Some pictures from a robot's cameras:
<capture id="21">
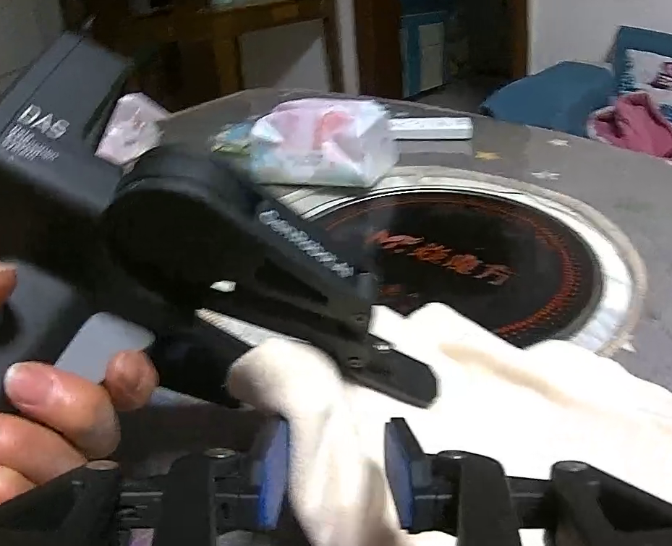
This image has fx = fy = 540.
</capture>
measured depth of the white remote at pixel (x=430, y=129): 23.3 in
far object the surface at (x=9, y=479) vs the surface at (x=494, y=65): the surface at (x=494, y=65)
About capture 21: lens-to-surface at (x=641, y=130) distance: 50.7 in
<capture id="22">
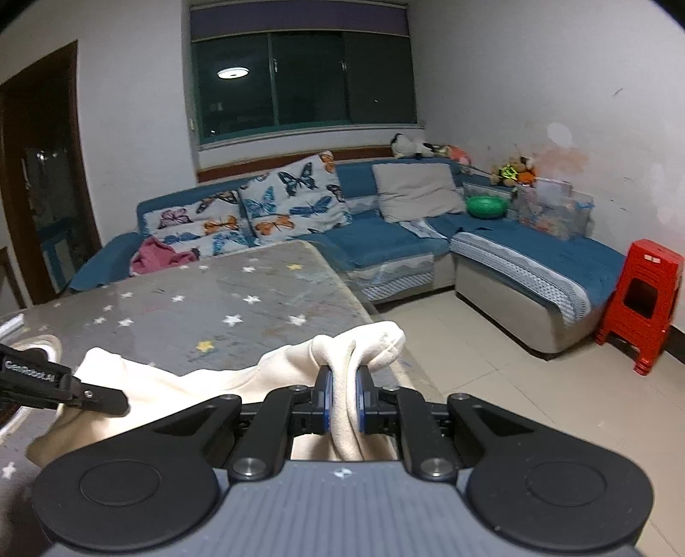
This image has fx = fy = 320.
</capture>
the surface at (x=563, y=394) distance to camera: 38.9 in
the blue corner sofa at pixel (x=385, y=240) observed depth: 64.3 in
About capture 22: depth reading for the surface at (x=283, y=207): 71.2 in
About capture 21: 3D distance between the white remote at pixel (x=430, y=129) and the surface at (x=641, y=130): 41.2 in
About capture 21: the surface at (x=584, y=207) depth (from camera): 16.9 in
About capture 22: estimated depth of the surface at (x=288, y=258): 22.8 in
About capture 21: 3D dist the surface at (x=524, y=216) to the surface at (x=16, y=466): 15.9 in
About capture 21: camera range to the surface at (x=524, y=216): 16.8 in
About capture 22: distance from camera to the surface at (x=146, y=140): 62.3 in
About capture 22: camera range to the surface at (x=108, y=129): 56.4 in
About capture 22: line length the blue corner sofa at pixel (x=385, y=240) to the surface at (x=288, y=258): 44.4 in
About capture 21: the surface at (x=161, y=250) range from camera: 5.9 in
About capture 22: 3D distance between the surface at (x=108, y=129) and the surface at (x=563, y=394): 111.9 in
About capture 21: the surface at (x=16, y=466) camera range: 4.6 in
